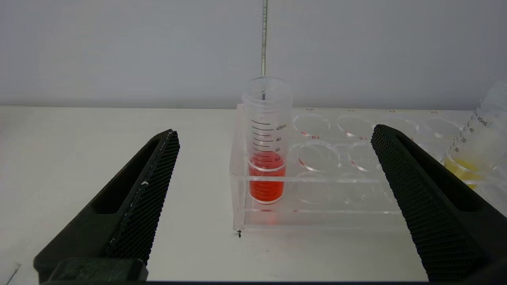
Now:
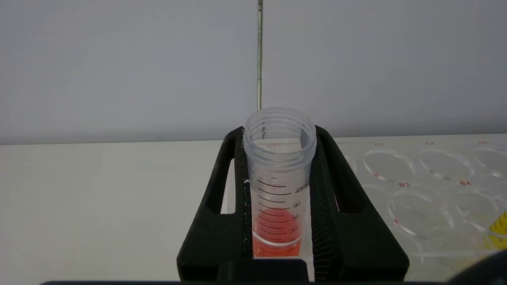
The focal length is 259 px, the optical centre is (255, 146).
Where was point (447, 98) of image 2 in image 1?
[426, 79]
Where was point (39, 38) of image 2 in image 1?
[85, 18]
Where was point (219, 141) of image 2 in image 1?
[231, 110]
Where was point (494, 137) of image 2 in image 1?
[466, 115]
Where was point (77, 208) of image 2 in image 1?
[116, 156]
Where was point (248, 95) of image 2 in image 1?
[253, 71]
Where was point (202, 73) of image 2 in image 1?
[215, 50]
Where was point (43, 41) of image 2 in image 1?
[88, 21]
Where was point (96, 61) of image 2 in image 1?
[129, 38]
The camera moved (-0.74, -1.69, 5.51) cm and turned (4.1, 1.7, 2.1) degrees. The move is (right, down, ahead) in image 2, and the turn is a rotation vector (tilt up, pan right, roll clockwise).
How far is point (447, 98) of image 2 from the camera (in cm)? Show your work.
Same point in image 1: (426, 79)
Lens distortion: small
Corrected for the turn = (426, 79) rotated by (-4.1, -1.7, -2.1) degrees = (410, 94)
Parallax in x = 410 − 447 = -37 px
Pixels from centre = 410 − 255 = 155 px
Depth = (focal length × move right − pixels from centre × move ahead) ÷ parallax = (259 × (-0.74) − 155 × 5.51) ÷ (-37) = (-191.66 − 854.05) ÷ (-37) = -1045.71 ÷ (-37) = 28.3 cm
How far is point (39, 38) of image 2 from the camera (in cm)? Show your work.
Same point in image 1: (85, 18)
Lens distortion: small
Corrected for the turn = (85, 18) rotated by (-4.1, -1.7, -2.1) degrees = (75, 44)
Parallax in x = 75 − 39 = 36 px
Pixels from centre = 75 − 255 = -180 px
Depth = (focal length × move right − pixels from centre × move ahead) ÷ parallax = (259 × (-0.74) − (-180) × 5.51) ÷ 36 = (-191.66 − (-991.8)) ÷ 36 = 800.14 ÷ 36 = 22.2 cm
